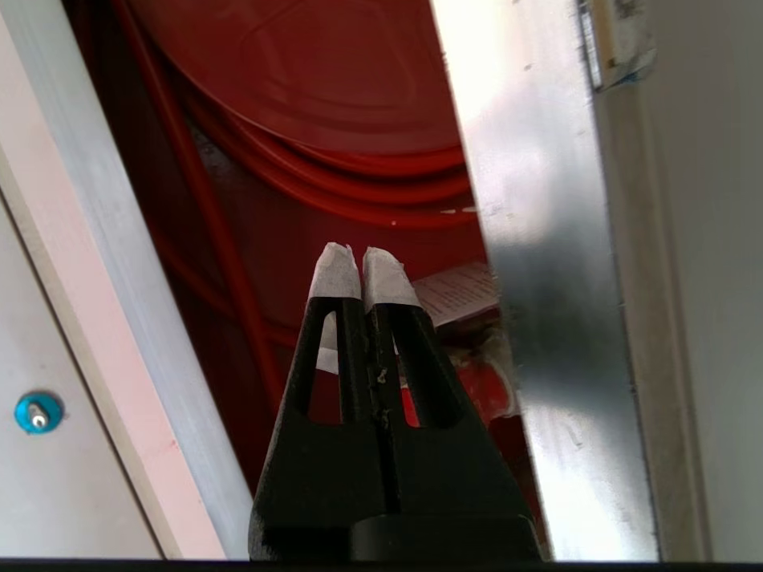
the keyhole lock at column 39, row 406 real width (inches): 2
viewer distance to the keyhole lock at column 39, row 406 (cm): 58
